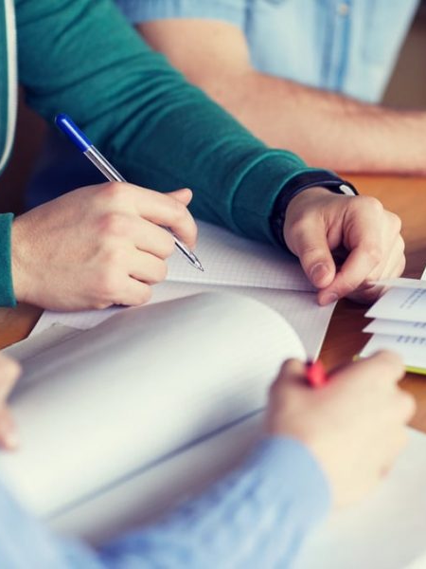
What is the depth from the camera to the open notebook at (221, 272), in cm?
132.8
